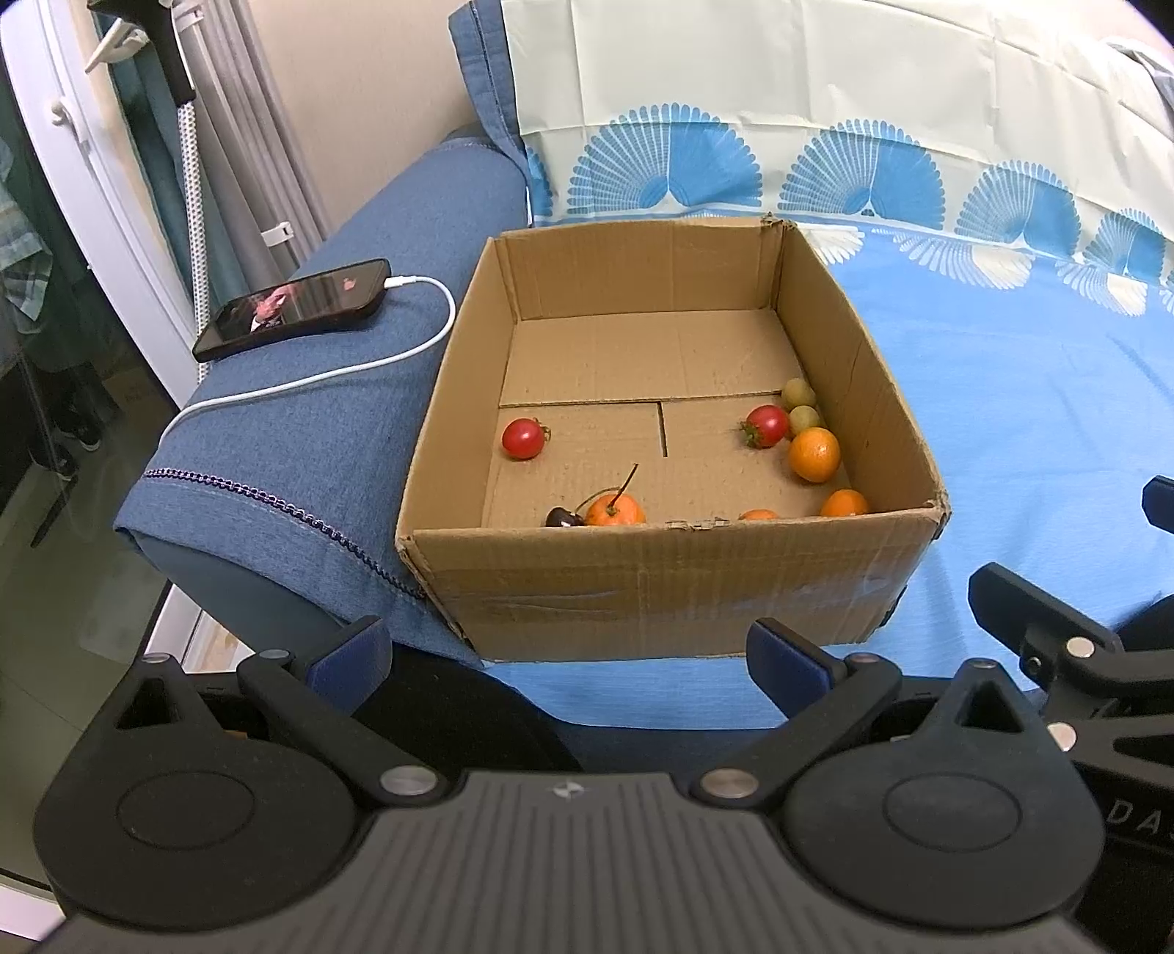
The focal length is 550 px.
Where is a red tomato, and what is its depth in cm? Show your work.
Position in the image: (523, 439)
Opposite edges: (506, 456), (540, 422)
Size in the image = sqrt((540 - 506)^2 + (456 - 422)^2) = 48 px
Real size ≈ 3.6 cm
Distance = focal length * real size / size in the image = 550 * 3.6 / 48 = 41.2 cm
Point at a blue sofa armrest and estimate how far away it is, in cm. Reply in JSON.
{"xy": [309, 470], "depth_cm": 28.1}
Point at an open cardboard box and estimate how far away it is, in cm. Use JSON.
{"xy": [661, 580], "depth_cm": 27.1}
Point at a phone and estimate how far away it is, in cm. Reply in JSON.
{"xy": [294, 309], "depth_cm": 34.8}
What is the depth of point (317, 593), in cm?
25.6
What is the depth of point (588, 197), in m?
0.683
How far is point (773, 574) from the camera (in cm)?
26.2
